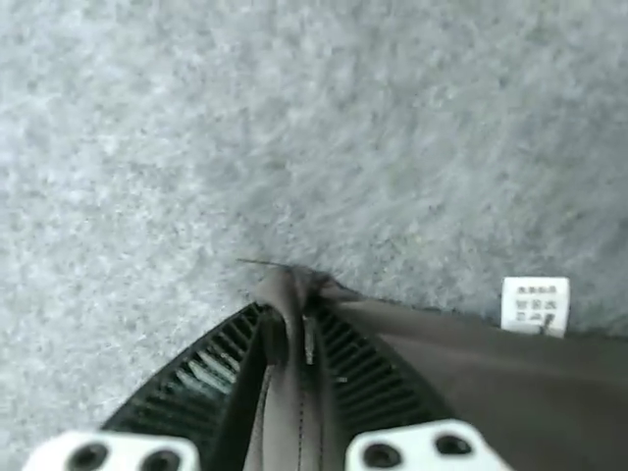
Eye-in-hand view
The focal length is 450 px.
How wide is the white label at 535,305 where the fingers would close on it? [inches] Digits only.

0.7

